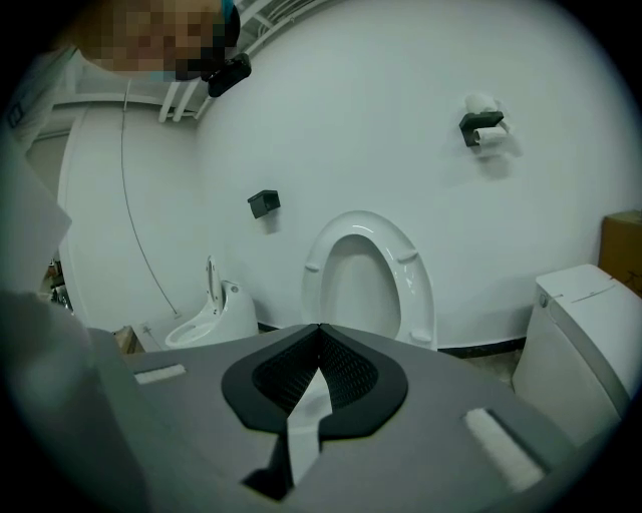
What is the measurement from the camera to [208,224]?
4.435ft

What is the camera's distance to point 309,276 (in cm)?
44.4

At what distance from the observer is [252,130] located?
0.840 meters

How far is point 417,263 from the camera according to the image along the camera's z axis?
29.9 centimetres

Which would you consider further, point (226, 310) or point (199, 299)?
point (199, 299)

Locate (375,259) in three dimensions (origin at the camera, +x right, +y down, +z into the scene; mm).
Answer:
(141, 20, 383)

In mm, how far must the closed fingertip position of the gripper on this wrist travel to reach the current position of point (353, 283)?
331

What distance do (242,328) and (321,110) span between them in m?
1.346

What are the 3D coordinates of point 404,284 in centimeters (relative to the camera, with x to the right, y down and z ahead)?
(18.2, 7.2, 30.5)

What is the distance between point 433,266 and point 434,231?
0.487ft

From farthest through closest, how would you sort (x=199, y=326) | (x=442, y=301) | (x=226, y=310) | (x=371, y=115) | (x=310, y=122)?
(x=199, y=326) > (x=226, y=310) > (x=310, y=122) > (x=442, y=301) > (x=371, y=115)

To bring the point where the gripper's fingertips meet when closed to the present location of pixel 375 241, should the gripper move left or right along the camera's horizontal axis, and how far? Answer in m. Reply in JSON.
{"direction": "right", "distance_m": 0.133}

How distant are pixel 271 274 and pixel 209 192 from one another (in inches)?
42.47

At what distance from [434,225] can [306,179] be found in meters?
0.647

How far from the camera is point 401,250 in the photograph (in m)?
0.316

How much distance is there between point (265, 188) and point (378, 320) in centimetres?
94.2

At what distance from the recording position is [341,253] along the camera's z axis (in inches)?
16.64

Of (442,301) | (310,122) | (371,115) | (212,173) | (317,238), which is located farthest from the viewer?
(212,173)

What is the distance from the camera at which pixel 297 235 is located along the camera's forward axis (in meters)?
0.866

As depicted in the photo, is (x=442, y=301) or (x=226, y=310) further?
(x=226, y=310)

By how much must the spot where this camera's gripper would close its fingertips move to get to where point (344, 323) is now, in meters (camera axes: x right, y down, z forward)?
(0.075, 0.164, 0.323)

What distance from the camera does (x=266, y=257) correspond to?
1036 mm

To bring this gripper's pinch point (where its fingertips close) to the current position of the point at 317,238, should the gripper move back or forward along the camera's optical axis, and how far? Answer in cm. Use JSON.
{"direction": "forward", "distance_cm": 32.9}

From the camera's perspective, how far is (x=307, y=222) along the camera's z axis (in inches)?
32.03

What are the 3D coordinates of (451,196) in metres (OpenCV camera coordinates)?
(0.512, -0.215, 0.469)

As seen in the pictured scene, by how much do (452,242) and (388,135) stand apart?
52.4 centimetres

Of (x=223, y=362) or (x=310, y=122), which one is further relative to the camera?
(x=310, y=122)
